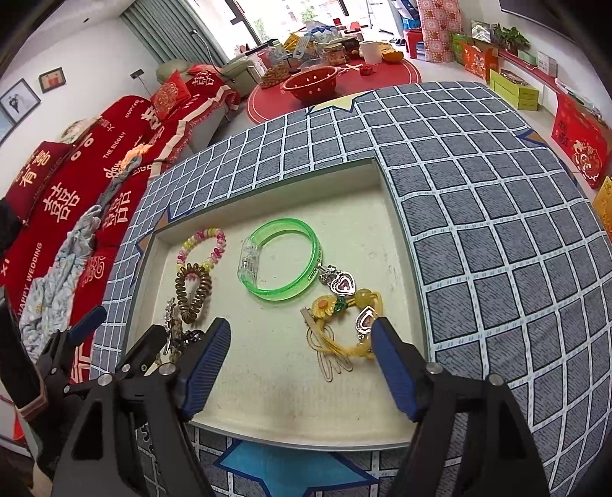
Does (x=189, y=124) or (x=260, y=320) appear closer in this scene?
(x=260, y=320)

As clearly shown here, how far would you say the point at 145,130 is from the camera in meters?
1.430

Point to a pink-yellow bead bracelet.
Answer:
(218,245)

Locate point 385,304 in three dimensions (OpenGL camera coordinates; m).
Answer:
(0.061, -0.030, -0.157)

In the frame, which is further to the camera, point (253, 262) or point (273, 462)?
point (253, 262)

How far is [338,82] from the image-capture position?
0.624 m

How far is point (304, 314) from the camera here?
6.56 inches

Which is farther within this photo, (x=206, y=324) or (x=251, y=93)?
(x=251, y=93)

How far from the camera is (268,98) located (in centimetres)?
76.4

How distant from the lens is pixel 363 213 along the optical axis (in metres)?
0.200

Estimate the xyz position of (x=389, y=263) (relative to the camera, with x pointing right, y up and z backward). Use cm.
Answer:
(6.8, -0.2, -17.0)

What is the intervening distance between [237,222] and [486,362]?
0.263 metres

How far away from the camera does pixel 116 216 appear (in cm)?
82.1

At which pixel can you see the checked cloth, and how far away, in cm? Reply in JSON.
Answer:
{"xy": [497, 229], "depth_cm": 14.2}

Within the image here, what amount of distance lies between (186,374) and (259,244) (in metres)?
0.159

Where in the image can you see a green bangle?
[306,245]

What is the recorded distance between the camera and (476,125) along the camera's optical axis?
7.67 inches

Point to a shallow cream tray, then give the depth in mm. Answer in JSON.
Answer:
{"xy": [291, 428], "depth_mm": 138}

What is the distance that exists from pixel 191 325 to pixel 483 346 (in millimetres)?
253

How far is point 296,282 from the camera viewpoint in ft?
0.575

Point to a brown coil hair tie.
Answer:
(191, 296)

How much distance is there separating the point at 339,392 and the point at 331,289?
74 millimetres
